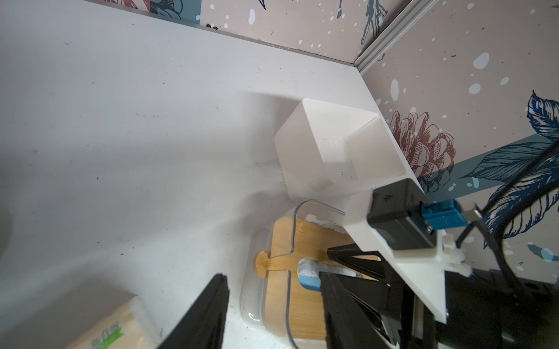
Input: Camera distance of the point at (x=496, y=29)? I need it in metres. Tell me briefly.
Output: The point at (x=496, y=29) is at a depth of 0.469 m.
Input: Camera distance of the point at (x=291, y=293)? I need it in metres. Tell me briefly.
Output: The point at (x=291, y=293) is at a depth of 0.193 m.
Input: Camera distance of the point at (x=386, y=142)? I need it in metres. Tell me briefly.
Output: The point at (x=386, y=142) is at a depth of 0.387 m.
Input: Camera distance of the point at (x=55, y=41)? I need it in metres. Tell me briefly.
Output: The point at (x=55, y=41) is at a depth of 0.240 m.
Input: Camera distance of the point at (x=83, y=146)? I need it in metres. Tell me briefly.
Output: The point at (x=83, y=146) is at a depth of 0.214 m.
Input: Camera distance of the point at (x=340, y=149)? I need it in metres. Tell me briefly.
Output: The point at (x=340, y=149) is at a depth of 0.449 m.
